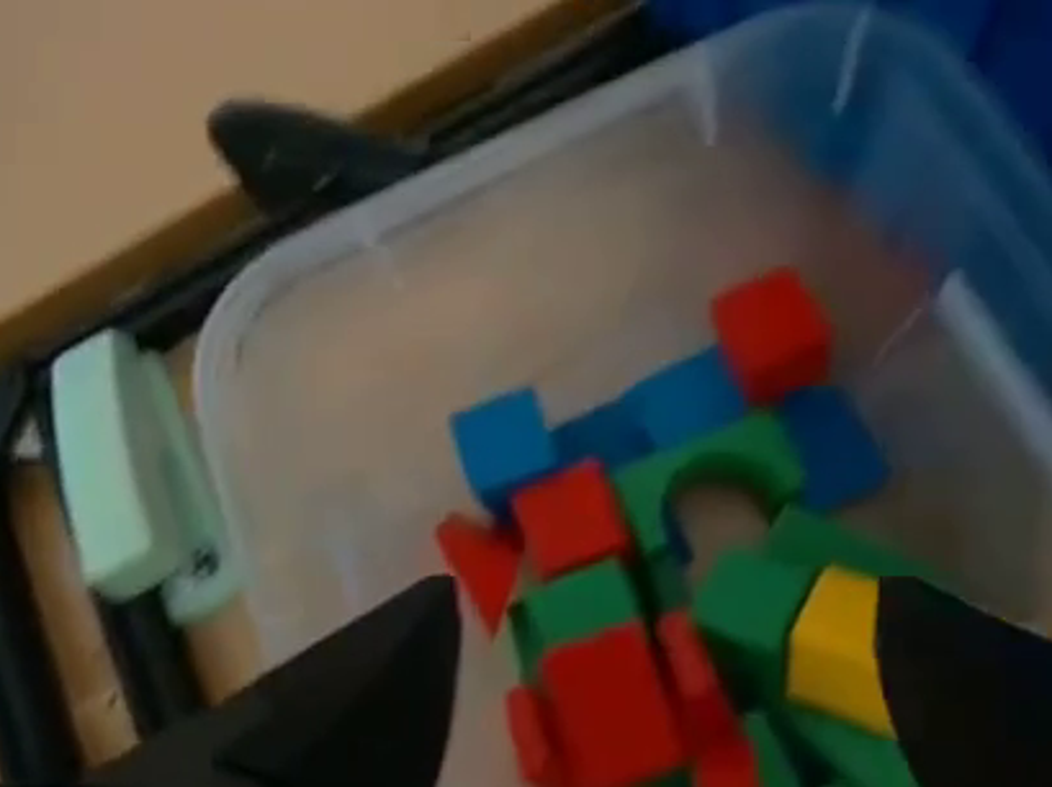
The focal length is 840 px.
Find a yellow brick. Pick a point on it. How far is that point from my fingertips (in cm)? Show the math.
Where the fingertips would meet: at (677, 615), depth ≈ 11.0 cm
Yellow brick: at (832, 659), depth ≈ 23.1 cm
Ahead = object depth - fingertip depth = 23.1 - 11.0 = 12.1 cm
Right of the fingertips ≈ 5.4 cm
Down from the fingertips ≈ 3.4 cm
Straight-line distance = sqrt(ahead^2 + right^2 + down^2) = sqrt(12.1^2 + 5.4^2 + 3.4^2) = 13.7 cm
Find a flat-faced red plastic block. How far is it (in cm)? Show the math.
Pixel: (598, 672)
Edge pixels: (586, 639), (635, 786)
Size in the image = sqrt((635 - 586)^2 + (786 - 639)^2) = 155 px
Actual size ≈ 4.2 cm
Depth = focal length * actual size / size in the image = 840 * 4.2 / 155 = 22.8 cm
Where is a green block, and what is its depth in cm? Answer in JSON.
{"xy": [744, 453], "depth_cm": 27.8}
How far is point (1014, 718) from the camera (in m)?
0.077
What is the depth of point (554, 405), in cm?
32.7
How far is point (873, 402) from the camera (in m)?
0.271
